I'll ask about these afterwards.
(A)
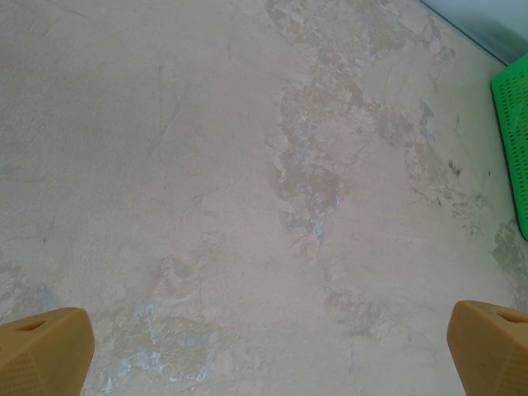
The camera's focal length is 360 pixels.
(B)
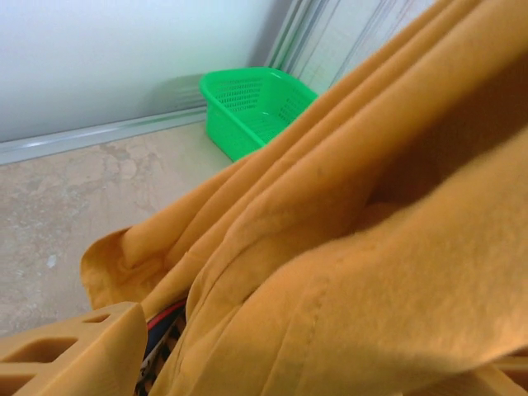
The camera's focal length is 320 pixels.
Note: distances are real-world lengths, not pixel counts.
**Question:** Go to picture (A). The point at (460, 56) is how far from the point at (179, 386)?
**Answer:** 64.2 centimetres

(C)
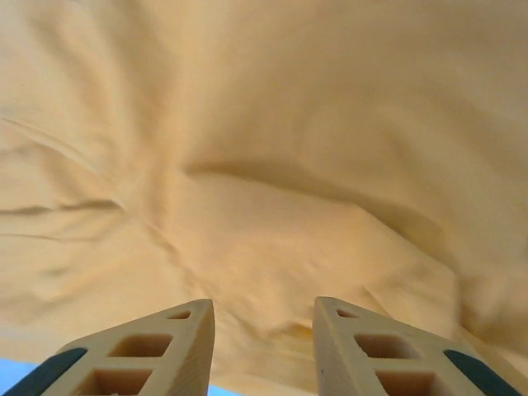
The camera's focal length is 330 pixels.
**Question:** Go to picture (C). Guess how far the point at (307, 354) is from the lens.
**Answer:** 17.2 centimetres

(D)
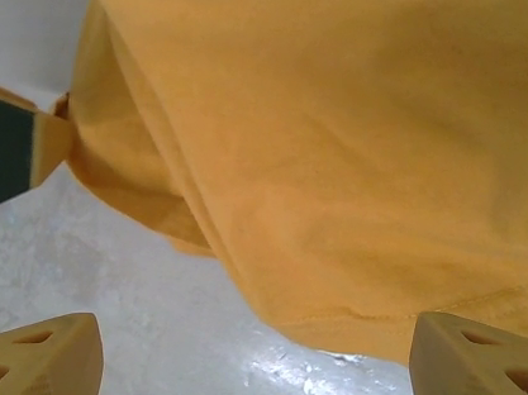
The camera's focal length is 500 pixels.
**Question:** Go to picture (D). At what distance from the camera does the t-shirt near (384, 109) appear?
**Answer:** 15.5 centimetres

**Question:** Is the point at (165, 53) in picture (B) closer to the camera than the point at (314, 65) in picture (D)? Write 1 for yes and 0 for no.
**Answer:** 0

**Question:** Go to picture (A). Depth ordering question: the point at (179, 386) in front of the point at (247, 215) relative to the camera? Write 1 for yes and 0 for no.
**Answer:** 1

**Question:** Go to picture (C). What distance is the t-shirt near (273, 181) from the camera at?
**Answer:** 16.6 centimetres

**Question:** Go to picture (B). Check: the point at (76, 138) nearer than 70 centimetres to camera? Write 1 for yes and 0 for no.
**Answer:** 1

